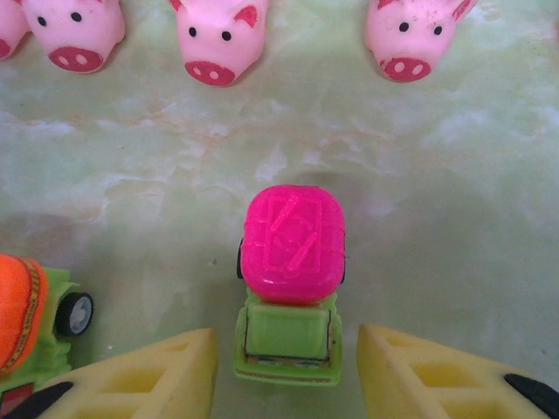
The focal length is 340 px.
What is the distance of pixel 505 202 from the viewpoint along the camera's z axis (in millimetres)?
118

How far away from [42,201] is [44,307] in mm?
45

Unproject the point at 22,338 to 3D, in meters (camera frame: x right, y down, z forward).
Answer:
(-0.062, 0.030, 0.080)

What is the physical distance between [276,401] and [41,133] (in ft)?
0.407

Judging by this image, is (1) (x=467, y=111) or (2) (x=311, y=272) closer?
(2) (x=311, y=272)

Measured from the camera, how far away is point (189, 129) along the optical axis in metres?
0.125

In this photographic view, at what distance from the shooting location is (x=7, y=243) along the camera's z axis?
11.3cm

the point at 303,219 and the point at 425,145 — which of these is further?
the point at 425,145

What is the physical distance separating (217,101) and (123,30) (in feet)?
0.153

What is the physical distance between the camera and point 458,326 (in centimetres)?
10.6

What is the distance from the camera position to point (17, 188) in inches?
4.67

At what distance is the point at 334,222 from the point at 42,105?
0.397 feet

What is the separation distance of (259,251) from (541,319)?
9.5cm

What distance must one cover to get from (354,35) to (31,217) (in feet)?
0.453

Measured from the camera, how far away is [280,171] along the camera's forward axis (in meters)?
0.120

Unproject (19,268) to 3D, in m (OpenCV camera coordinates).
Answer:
(-0.064, 0.014, 0.082)

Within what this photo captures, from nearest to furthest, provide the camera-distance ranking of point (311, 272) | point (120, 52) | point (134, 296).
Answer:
1. point (311, 272)
2. point (134, 296)
3. point (120, 52)

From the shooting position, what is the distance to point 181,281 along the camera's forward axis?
0.110 meters

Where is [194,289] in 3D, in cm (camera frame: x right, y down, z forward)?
(-2.8, 2.6, 10.9)

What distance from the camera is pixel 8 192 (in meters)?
0.118

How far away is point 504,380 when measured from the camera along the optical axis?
0.061 metres

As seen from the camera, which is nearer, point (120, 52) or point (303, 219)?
point (303, 219)

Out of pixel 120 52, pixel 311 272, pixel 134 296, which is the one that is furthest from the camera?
pixel 120 52
